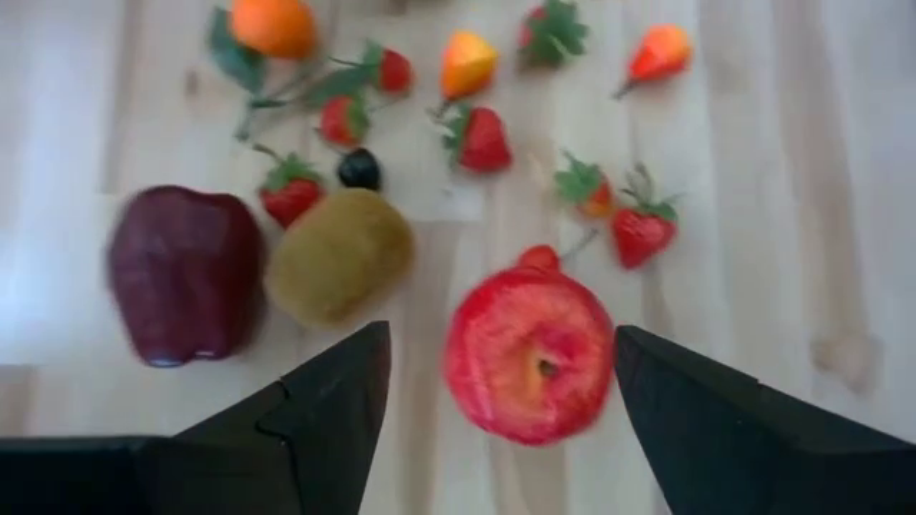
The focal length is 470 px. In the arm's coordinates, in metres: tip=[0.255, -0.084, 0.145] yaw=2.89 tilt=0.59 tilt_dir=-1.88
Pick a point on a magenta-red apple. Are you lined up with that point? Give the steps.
Magenta-red apple: pixel (525, 355)
Spot straight below the gripper: (481, 356)
Offset right in the image ~ 0.017 m
Offset up in the image ~ 0.000 m
Image right, in the arm's axes = (cos(yaw), sin(yaw)) = (cos(2.89), sin(2.89)) = (-0.969, 0.249)
Image up, in the arm's axes = (-sin(yaw), cos(yaw)) = (-0.249, -0.969)
Move = offset right * image right + offset up * image up = 0.017 * (-0.969, 0.249) + 0.000 * (-0.249, -0.969) = (-0.016, 0.004) m
Goal = tip + move = (0.255, -0.084) + (-0.016, 0.004) = (0.239, -0.080) m
Distance to move = sqrt((-0.016)**2 + 0.004**2) = 0.016 m
Lined up (within 0.02 m)? 0.016 < 0.02, so yes
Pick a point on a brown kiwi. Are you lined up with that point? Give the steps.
Brown kiwi: pixel (339, 256)
Spot straight below the gripper: (481, 356)
Offset right in the image ~ -0.061 m
Offset up in the image ~ 0.044 m
Image right, in the arm's axes = (cos(yaw), sin(yaw)) = (cos(2.89), sin(2.89)) = (-0.969, 0.249)
Image up, in the arm's axes = (-sin(yaw), cos(yaw)) = (-0.249, -0.969)
Move = offset right * image right + offset up * image up = -0.061 * (-0.969, 0.249) + 0.044 * (-0.249, -0.969) = (0.048, -0.058) m
Goal = tip + move = (0.255, -0.084) + (0.048, -0.058) = (0.303, -0.142) m
Distance to move = sqrt(0.048**2 + (-0.058)**2) = 0.075 m
Lined up (within 0.02 m)? 0.075 >= 0.02, so no
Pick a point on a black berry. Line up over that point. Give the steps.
Black berry: pixel (359, 169)
Spot straight below the gripper: (481, 356)
Offset right in the image ~ -0.060 m
Offset up in the image ~ 0.098 m
Image right, in the arm's axes = (cos(yaw), sin(yaw)) = (cos(2.89), sin(2.89)) = (-0.969, 0.249)
Image up, in the arm's axes = (-sin(yaw), cos(yaw)) = (-0.249, -0.969)
Move = offset right * image right + offset up * image up = -0.060 * (-0.969, 0.249) + 0.098 * (-0.249, -0.969) = (0.034, -0.110) m
Goal = tip + move = (0.255, -0.084) + (0.034, -0.110) = (0.289, -0.194) m
Distance to move = sqrt(0.034**2 + (-0.110)**2) = 0.115 m
Lined up already (within 0.02 m)? 0.115 >= 0.02, so no
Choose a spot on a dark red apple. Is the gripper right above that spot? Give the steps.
Dark red apple: pixel (182, 275)
Spot straight below the gripper: (481, 356)
Offset right in the image ~ -0.128 m
Offset up in the image ~ 0.034 m
Image right, in the arm's axes = (cos(yaw), sin(yaw)) = (cos(2.89), sin(2.89)) = (-0.969, 0.249)
Image up, in the arm's axes = (-sin(yaw), cos(yaw)) = (-0.249, -0.969)
Move = offset right * image right + offset up * image up = -0.128 * (-0.969, 0.249) + 0.034 * (-0.249, -0.969) = (0.116, -0.065) m
Goal = tip + move = (0.255, -0.084) + (0.116, -0.065) = (0.371, -0.149) m
Distance to move = sqrt(0.116**2 + (-0.065)**2) = 0.133 m
Lined up (within 0.02 m)? 0.133 >= 0.02, so no
